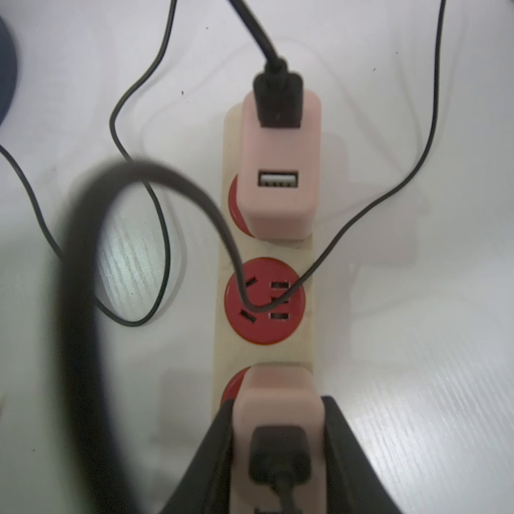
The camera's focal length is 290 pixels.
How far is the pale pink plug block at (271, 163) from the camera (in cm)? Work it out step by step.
Physical span ≈ 2.4 cm
Endpoints: (239, 162), (319, 166)
Span in pixels = sqrt((319 - 239)^2 + (166 - 162)^2) = 80 px
Distance from the camera = focal length * physical span / span in pixels = 290 * 2.4 / 80 = 8.7 cm
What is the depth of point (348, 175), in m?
0.16
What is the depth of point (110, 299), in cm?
16.4
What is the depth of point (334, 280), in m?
0.16
